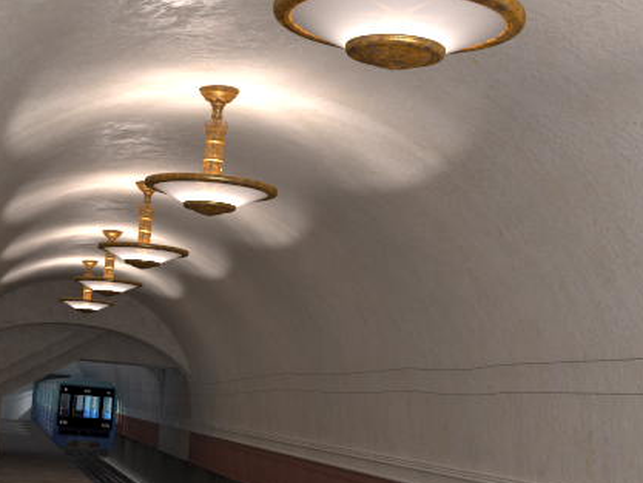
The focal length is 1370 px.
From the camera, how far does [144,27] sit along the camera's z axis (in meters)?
8.38

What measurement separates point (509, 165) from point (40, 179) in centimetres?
569

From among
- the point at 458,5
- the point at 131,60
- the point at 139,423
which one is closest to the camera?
the point at 458,5

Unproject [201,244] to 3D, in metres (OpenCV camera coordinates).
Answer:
(-1.65, 0.04, 18.80)

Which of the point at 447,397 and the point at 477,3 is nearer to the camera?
the point at 477,3

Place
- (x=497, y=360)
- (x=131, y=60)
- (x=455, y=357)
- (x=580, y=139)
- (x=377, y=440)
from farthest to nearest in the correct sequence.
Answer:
(x=377, y=440) → (x=455, y=357) → (x=497, y=360) → (x=131, y=60) → (x=580, y=139)

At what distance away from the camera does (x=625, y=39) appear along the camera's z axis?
7095 millimetres

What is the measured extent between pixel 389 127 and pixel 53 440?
37.7 m

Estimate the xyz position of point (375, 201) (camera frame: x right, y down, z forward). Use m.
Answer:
(0.46, -0.34, 12.10)

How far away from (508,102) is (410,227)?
3.43 m

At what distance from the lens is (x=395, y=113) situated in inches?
389

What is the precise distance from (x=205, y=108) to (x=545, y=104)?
3637 millimetres

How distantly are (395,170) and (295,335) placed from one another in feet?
25.5

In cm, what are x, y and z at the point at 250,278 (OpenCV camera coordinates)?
(-97, 51, 1875)

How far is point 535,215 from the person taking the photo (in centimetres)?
966

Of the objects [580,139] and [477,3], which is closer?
[477,3]

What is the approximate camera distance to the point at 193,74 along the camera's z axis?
9.98 meters

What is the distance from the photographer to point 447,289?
477 inches

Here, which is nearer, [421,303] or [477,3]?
[477,3]

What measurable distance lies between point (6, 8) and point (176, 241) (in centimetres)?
1284

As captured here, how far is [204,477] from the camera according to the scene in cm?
2816

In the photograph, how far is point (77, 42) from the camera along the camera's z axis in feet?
27.0

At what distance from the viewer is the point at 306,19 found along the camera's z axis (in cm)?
560
